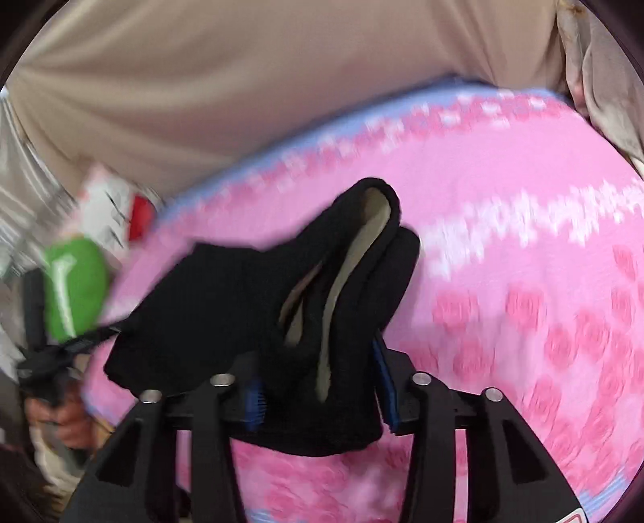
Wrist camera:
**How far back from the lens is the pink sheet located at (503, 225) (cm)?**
about 18.2 centimeters

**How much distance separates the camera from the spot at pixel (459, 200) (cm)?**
about 22.4 centimeters

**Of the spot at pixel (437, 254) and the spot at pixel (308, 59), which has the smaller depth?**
the spot at pixel (437, 254)

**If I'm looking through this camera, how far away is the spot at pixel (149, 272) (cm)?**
about 52.0 centimeters

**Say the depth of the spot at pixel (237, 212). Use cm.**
about 44.9 centimeters

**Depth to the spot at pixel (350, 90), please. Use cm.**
about 38.9 centimeters

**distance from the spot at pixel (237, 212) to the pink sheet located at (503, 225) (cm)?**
about 43.0 centimeters

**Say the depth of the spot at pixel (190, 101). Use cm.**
about 37.2 centimeters

